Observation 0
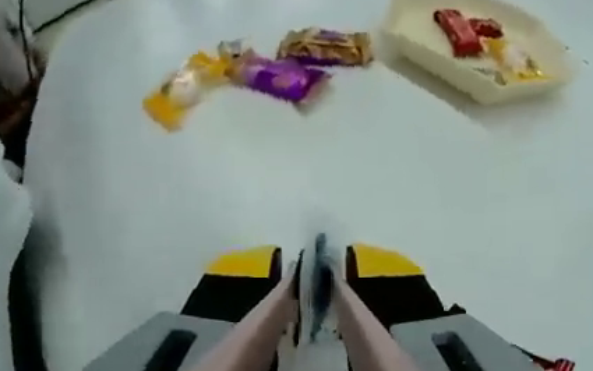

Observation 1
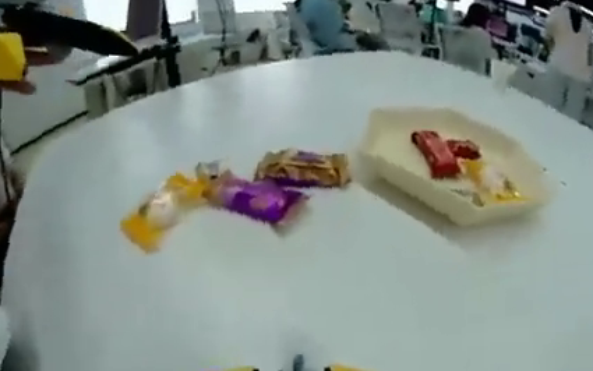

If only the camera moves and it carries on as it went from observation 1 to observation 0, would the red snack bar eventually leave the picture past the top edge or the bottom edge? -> the top edge
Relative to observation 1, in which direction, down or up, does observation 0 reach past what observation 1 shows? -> down
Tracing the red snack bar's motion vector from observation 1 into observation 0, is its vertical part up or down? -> up
